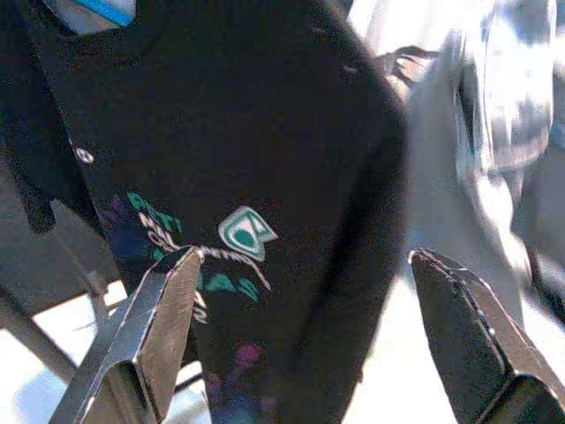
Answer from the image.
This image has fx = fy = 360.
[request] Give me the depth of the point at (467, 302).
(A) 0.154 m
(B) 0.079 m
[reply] B
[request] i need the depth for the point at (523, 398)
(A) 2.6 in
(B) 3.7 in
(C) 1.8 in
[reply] A
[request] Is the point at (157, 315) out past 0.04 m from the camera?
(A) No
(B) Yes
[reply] B
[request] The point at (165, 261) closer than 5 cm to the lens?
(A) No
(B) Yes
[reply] A
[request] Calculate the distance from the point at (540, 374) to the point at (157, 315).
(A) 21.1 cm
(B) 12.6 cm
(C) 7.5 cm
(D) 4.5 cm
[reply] C
